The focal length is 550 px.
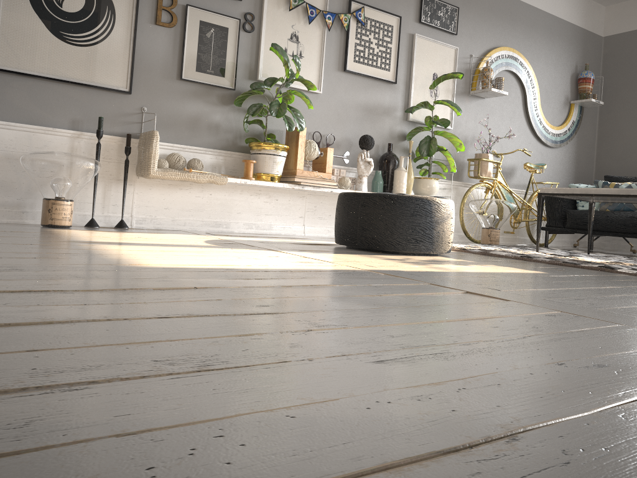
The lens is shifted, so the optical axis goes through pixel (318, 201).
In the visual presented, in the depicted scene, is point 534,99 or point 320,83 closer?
point 320,83

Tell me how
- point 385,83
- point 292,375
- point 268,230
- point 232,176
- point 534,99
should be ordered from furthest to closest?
point 534,99, point 385,83, point 268,230, point 232,176, point 292,375

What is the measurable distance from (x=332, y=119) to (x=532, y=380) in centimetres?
392

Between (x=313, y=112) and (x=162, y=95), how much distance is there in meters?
1.25

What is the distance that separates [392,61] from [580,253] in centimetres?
228

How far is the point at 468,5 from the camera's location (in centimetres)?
547

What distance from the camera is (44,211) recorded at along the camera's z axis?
3.13 meters

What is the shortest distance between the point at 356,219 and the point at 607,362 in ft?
7.45

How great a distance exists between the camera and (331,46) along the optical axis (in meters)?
4.56

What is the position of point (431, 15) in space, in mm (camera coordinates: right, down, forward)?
(1058, -1737, 5156)

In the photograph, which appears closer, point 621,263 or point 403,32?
point 621,263

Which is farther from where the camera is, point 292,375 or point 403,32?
point 403,32

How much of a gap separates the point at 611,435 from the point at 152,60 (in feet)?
12.0

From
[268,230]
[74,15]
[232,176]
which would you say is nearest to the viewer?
[74,15]

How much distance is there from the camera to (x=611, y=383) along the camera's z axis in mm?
788

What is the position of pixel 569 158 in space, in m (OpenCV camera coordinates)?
(2.97, -0.51, 6.52)

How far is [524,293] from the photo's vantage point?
70.4 inches

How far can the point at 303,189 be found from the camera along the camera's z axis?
4.09 m

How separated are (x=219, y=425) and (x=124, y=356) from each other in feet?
0.88

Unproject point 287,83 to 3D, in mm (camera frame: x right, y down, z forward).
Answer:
(-222, -851, 3963)

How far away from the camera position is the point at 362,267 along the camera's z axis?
221 centimetres

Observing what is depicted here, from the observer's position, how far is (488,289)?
180cm

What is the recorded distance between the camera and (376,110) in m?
4.85
